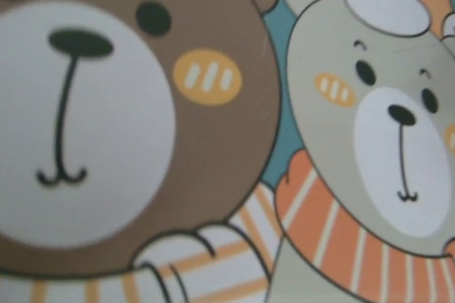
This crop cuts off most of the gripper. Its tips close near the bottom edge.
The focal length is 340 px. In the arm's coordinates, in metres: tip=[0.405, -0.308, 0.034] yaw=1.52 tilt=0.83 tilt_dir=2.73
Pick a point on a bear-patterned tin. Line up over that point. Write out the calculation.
Bear-patterned tin: at (161, 145)
Where the gripper would land: (197, 294)
Error right in the picture ≈ -0.025 m
Error up in the picture ≈ 0.020 m
Picture right, in the arm's axes = (cos(yaw), sin(yaw)) = (cos(1.52), sin(1.52)) = (0.051, 0.999)
Picture up, in the arm's axes = (-sin(yaw), cos(yaw)) = (-0.999, 0.051)
Move = error right · picture right + error up · picture up = -0.025 · (0.051, 0.999) + 0.020 · (-0.999, 0.051) = (-0.021, -0.024) m
New position = tip + move = (0.405, -0.308) + (-0.021, -0.024) = (0.384, -0.332) m
Length of the move = √((-0.021)² + (-0.024)²) = 0.032 m
Already lined up (within 0.02 m)? 0.032 ≥ 0.02, so no
